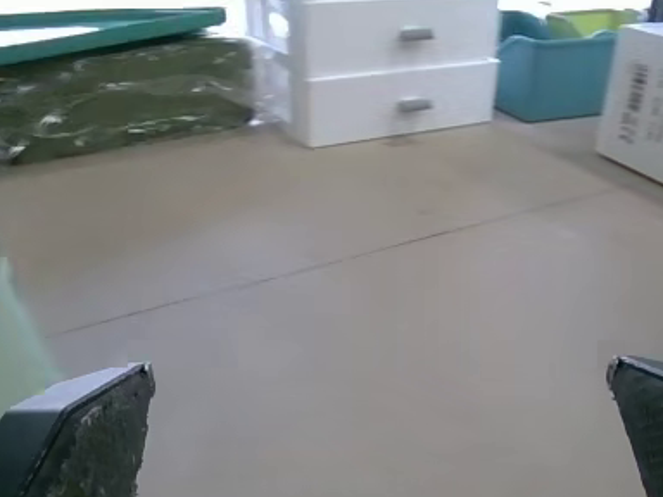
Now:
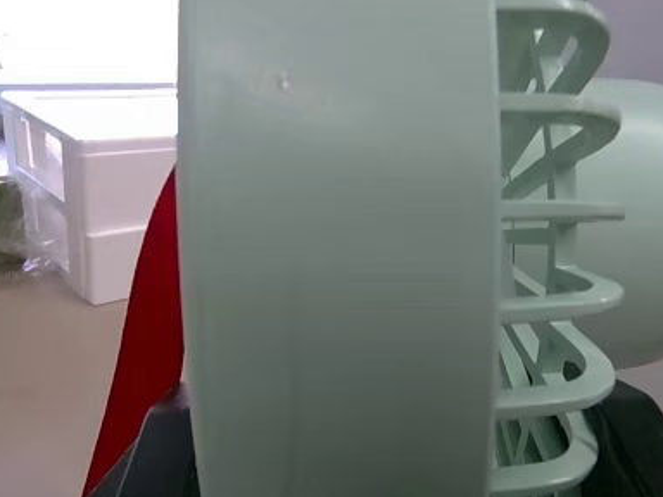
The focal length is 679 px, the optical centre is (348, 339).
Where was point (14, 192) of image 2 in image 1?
[246, 50]
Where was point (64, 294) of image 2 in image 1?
[285, 141]
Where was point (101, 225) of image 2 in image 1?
[320, 71]
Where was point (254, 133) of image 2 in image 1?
out of view
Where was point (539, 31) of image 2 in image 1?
out of view
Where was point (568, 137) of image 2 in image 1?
out of view
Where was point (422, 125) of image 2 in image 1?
out of view
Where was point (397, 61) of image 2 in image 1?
out of view
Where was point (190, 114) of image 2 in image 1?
out of view
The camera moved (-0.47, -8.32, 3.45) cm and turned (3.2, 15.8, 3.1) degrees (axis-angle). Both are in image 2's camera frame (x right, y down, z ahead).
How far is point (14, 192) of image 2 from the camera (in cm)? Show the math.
Match in image 1: (246, 50)
Lens distortion: small
With the camera's turn undone = (246, 50) rotated by (-3.2, -15.8, -3.1) degrees = (30, 83)
Parallax in y = 83 - 192 = -109 px
Pixels from centre = 83 - 339 = -256 px
Depth = (focal length * move down - pixels from centre * move ahead) / parallax = (679 * (-8.32) - (-256) * 3.45) / (-109) = (-5649.28 - (-883.2)) / (-109) = -4766.08 / (-109) = 43.7 cm
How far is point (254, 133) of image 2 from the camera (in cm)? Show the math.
Match in image 1: out of view, so can't triangulate
Depth by eye: about 5.6 cm
